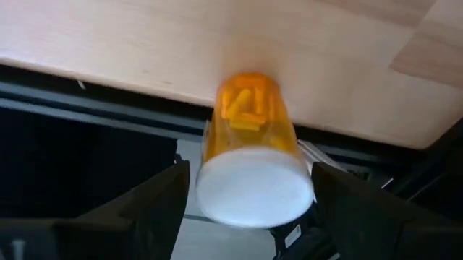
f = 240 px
1. gap between jaw tips and the white-capped amber bottle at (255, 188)? Tell me briefly.
1.6 cm in a straight line.
